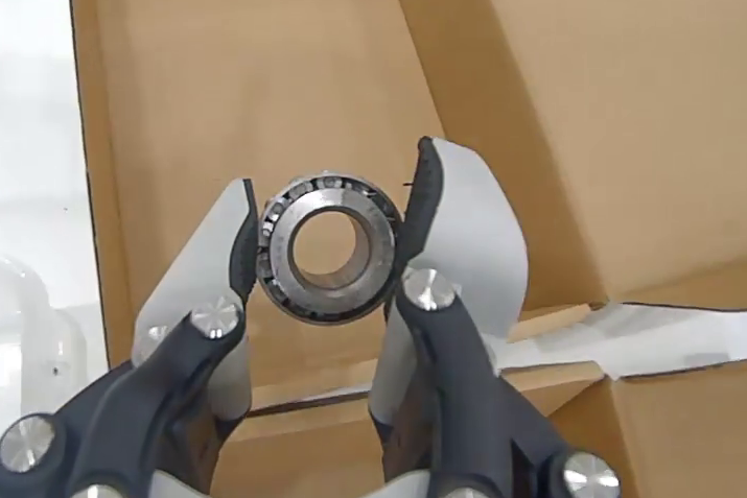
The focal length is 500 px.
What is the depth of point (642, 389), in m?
0.195
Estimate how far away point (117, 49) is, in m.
0.293
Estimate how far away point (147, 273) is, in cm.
25.4
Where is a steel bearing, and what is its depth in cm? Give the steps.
Pixel: (337, 295)
Opposite edges: (320, 322), (334, 174)
Apparent size = √((334 − 320)² + (322 − 174)²) = 149 px
Real size ≈ 3.6 cm
Distance from the camera = focal length × real size ÷ apparent size = 500 × 3.6 ÷ 149 = 12.1 cm
